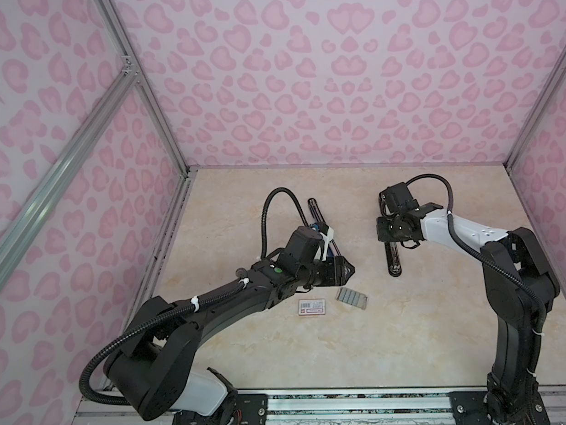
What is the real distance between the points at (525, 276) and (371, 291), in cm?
45.9
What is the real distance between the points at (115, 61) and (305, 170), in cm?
63.2
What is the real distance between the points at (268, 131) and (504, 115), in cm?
77.4
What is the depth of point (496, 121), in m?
1.132
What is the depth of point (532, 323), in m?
0.554
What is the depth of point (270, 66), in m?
0.979
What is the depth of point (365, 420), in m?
0.741
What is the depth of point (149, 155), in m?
1.056
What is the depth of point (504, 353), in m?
0.617
